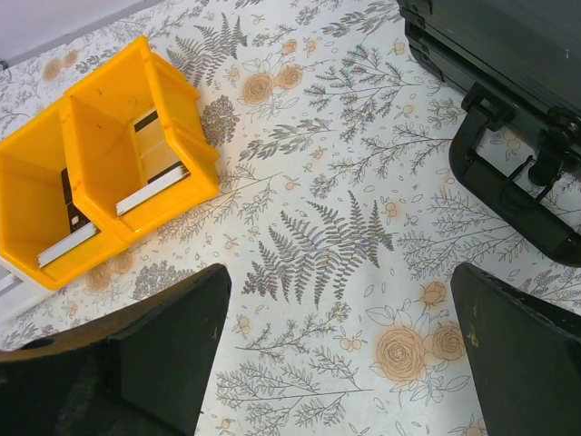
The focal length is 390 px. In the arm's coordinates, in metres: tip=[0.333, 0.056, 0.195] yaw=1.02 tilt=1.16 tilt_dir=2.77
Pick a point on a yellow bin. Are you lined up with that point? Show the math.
Yellow bin: pixel (136, 90)
Going straight down, the gripper lands at: (428, 298)
Offset right in the picture ≈ -0.310 m
Offset up in the picture ≈ 0.237 m
Picture right, in the arm's axes = (cos(yaw), sin(yaw)) = (cos(1.02), sin(1.02)) = (0.523, 0.852)
Picture up, in the arm's axes = (-sin(yaw), cos(yaw)) = (-0.852, 0.523)
Move = offset right * picture right + offset up * picture up = -0.310 * (0.523, 0.852) + 0.237 * (-0.852, 0.523) = (-0.364, -0.140) m
Goal = tip + move = (0.333, 0.056) + (-0.364, -0.140) = (-0.031, -0.084) m
Length of the move = sqrt((-0.364)^2 + (-0.140)^2) = 0.390 m
Lined up (within 0.02 m)? 0.390 >= 0.02, so no
